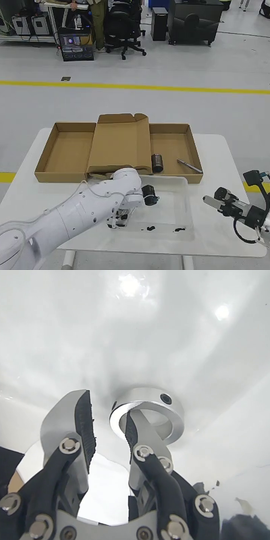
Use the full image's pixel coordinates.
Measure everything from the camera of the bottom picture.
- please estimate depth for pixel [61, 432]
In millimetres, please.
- Its depth is about 90 mm.
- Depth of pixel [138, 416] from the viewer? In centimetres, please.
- Around 12 cm.
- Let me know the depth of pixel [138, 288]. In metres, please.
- About 0.08 m from the camera.
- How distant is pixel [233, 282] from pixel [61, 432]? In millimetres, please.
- The distance is about 102 mm.
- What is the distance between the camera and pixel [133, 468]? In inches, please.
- The camera is 4 in from pixel [133, 468].
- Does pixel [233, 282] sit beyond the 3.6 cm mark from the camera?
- Yes.
